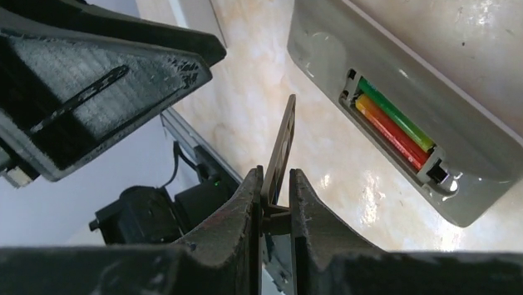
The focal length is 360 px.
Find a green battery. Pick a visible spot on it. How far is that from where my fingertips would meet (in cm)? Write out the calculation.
Where the fingertips would meet: pixel (279, 174), depth ≈ 14.9 cm
Green battery: pixel (407, 126), depth ≈ 14.8 cm
Forward = object depth − fingertip depth = 14.8 − 14.9 = -0.1 cm
Right of the fingertips ≈ 5.3 cm
Down from the fingertips ≈ -2.0 cm
Straight-line distance = √(forward² + right² + down²) = √((-0.1)² + 5.3² + (-2.0)²) = 5.7 cm
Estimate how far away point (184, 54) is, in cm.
15.5
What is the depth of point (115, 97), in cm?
16.0
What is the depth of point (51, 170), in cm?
15.8
